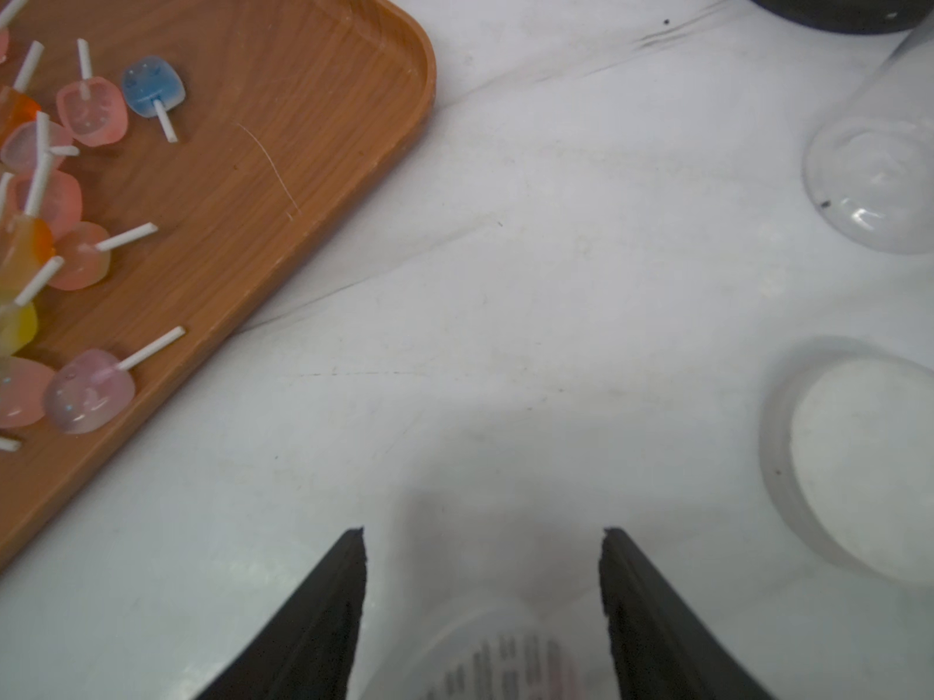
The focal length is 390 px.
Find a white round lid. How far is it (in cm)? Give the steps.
Position in the image: (888, 468)
Edge pixels: (856, 570), (923, 366)
Apparent span = sqrt((923 - 856)^2 + (570 - 366)^2) = 215 px
Physical span: about 5.7 cm
Depth = focal length * physical span / apparent span = 390 * 5.7 / 215 = 10.3 cm
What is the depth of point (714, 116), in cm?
14.5
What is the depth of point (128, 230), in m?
0.139
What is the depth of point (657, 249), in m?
0.132
